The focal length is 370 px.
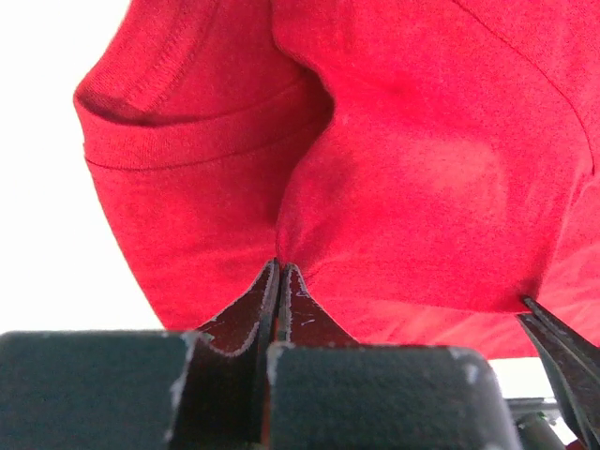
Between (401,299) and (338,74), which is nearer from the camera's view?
(338,74)

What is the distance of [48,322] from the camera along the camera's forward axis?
19.7 centimetres

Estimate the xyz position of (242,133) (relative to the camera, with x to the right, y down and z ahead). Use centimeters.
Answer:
(-2.5, -4.1, 16.1)

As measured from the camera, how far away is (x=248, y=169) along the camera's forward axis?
17.3 centimetres

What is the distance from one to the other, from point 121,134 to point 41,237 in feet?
0.225

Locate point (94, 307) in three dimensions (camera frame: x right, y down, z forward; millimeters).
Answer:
(-112, 44, 199)

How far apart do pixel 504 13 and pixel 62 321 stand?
0.268 metres

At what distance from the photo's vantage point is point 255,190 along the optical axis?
0.597 feet

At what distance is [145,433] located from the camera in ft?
0.095

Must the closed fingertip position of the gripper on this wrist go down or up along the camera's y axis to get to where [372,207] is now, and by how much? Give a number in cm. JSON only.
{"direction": "up", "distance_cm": 2.7}

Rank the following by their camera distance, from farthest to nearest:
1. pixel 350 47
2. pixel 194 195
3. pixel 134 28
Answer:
pixel 194 195
pixel 350 47
pixel 134 28

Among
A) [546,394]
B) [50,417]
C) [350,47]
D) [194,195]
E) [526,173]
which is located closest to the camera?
[50,417]

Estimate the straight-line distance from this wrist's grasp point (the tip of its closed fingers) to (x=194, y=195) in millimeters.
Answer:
59

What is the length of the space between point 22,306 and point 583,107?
31.4cm

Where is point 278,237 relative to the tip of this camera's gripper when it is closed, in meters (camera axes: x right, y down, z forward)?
(-0.004, -0.013, 0.028)

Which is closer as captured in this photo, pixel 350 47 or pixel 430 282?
pixel 350 47

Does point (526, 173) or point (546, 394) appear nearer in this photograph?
point (526, 173)

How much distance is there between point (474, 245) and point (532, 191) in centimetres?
4.4

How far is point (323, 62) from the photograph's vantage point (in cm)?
15.0

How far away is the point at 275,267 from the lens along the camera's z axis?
137 mm

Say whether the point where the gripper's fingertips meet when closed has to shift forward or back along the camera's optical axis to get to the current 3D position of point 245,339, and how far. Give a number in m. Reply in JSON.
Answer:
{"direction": "back", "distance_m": 0.075}

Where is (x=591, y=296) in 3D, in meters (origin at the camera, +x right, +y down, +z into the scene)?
(0.296, 0.070, 0.367)

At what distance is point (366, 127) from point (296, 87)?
1.37 inches

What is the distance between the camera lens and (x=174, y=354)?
33 mm

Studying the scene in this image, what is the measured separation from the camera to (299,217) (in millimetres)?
173

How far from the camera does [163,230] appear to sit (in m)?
0.180

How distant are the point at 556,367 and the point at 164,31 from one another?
238 mm
